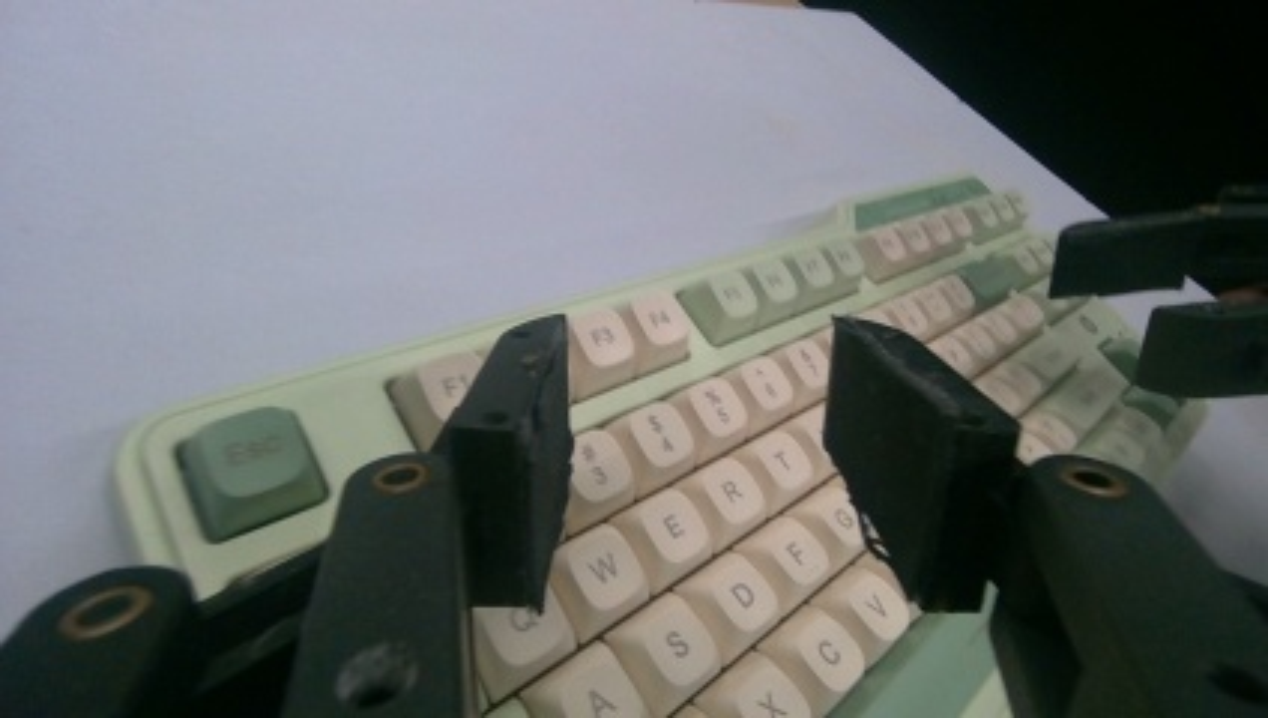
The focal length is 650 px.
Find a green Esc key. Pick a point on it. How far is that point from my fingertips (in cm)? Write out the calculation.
Where the fingertips would meet: at (691, 370), depth ≈ 11.2 cm
Green Esc key: at (249, 465), depth ≈ 10.6 cm
Forward = object depth - fingertip depth = 10.6 - 11.2 = -0.6 cm
Right of the fingertips ≈ -7.3 cm
Down from the fingertips ≈ 1.5 cm
Straight-line distance = sqrt(forward^2 + right^2 + down^2) = sqrt((-0.6)^2 + (-7.3)^2 + 1.5^2) = 7.5 cm
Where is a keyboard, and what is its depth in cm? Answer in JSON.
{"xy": [728, 611], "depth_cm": 12.9}
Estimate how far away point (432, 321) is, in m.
0.19
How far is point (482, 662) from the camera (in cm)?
10.7
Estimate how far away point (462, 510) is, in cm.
7.6
